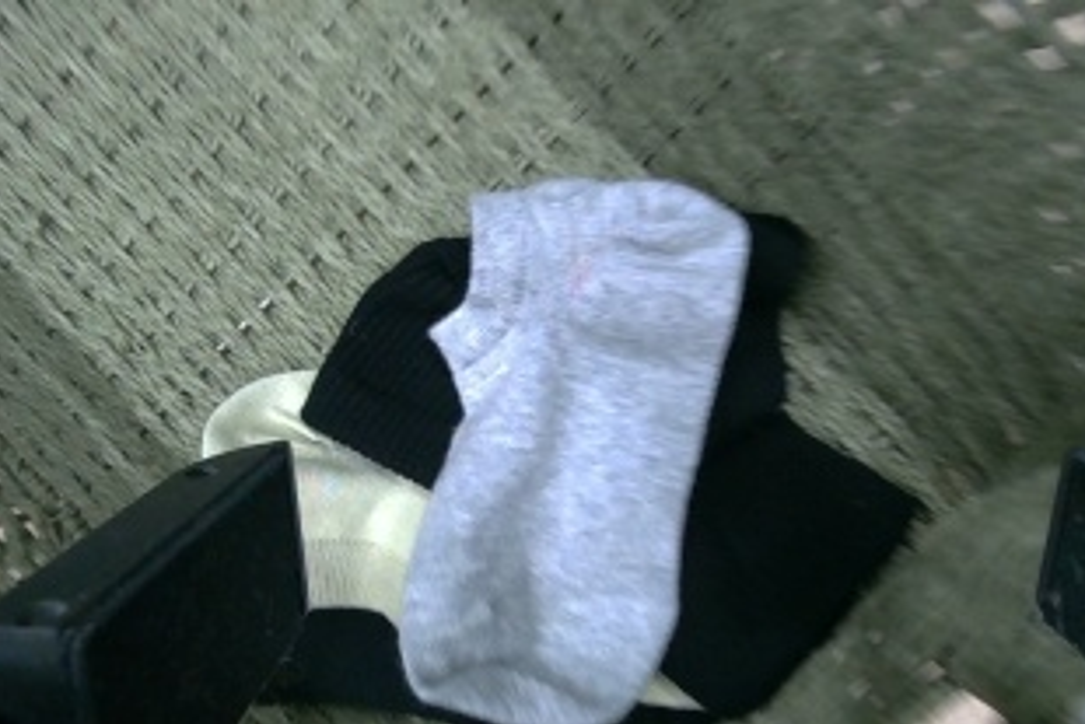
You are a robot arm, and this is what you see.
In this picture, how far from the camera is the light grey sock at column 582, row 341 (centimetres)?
18.9 cm
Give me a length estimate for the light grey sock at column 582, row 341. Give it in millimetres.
128 mm
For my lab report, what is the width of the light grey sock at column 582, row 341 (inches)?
2.3 in
